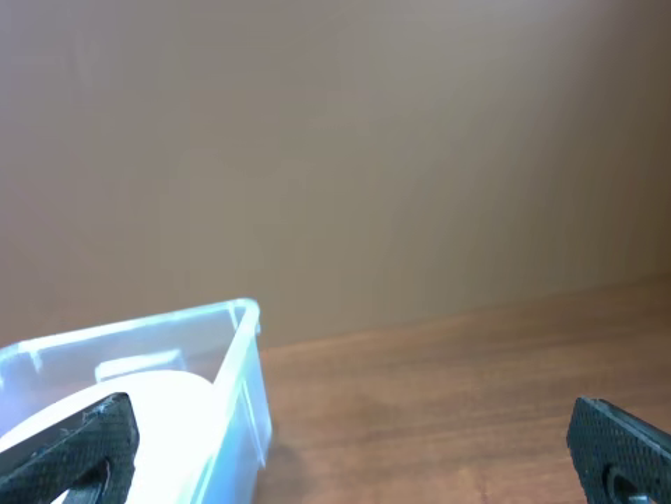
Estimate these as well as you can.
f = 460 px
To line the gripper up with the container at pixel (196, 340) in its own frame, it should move 6.9 inches left and 8.1 inches down.
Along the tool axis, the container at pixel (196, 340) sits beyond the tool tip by 12.2 inches.
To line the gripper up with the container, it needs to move 6.9 inches left.
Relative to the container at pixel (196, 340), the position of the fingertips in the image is lower.
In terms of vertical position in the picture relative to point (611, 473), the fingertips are further up.
